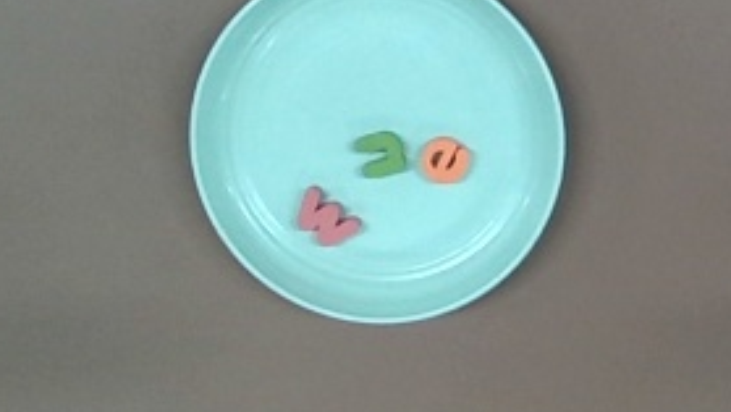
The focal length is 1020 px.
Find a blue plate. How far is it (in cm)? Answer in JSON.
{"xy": [362, 45], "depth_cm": 54.3}
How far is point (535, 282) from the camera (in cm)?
57.7
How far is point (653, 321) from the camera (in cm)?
58.2
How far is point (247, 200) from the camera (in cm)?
55.8
